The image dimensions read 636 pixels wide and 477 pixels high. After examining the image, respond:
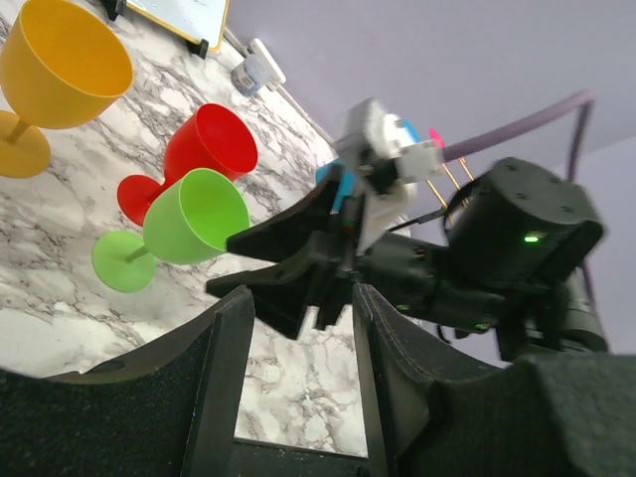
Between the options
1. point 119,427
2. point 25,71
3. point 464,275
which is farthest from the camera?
point 25,71

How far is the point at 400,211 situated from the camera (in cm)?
21.6

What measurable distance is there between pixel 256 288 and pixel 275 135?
59.4cm

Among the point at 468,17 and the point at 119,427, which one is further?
the point at 468,17

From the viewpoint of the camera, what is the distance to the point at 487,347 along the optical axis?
98.7 centimetres

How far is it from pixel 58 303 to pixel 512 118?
100.6cm

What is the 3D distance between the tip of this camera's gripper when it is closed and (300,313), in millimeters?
136

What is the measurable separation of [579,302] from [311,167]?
687mm

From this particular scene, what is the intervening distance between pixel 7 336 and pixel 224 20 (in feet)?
1.976

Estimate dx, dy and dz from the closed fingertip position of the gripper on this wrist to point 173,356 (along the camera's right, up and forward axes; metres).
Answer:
(-0.023, -0.005, -0.069)

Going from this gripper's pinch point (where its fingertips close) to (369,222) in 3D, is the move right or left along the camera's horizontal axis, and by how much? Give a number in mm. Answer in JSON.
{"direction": "right", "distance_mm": 35}

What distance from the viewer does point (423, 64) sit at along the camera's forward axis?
2.804 feet

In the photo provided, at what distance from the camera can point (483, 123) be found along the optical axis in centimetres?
97.6

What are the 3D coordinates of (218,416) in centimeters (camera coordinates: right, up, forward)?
(-2.5, -4.2, 9.4)

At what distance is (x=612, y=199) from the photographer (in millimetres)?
960

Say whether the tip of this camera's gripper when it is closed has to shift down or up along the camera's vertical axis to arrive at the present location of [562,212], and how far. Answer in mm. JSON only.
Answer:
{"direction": "up", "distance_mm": 36}

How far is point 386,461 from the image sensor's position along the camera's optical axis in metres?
0.081

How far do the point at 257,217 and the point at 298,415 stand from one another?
32.8cm

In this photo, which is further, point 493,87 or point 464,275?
point 493,87

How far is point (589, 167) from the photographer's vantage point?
1.037m

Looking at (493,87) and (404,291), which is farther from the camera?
(493,87)

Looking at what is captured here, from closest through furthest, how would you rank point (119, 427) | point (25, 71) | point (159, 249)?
1. point (119, 427)
2. point (25, 71)
3. point (159, 249)

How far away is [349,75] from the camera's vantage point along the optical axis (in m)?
0.886

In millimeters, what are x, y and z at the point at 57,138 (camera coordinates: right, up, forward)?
(-297, 118, 433)

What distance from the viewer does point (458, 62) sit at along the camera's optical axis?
847 mm

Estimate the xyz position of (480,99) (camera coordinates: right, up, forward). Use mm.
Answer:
(379, 343, 922)

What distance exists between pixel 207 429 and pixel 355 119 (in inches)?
6.87
